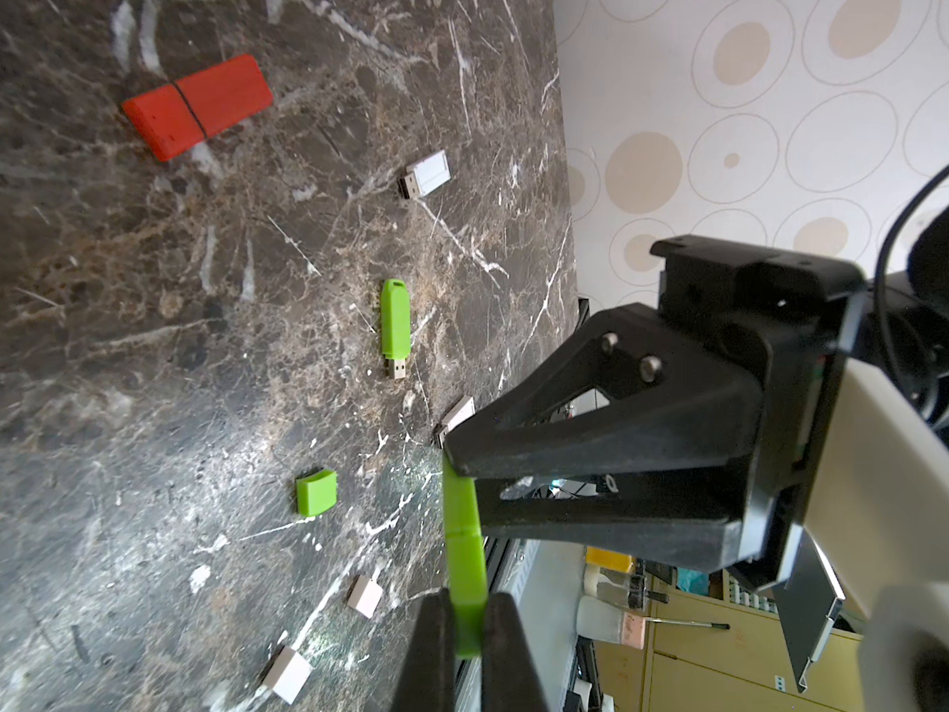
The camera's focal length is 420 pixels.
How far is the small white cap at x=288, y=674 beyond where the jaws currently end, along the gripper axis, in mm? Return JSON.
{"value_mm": 53}
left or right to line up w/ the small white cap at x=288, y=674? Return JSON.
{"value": "left"}
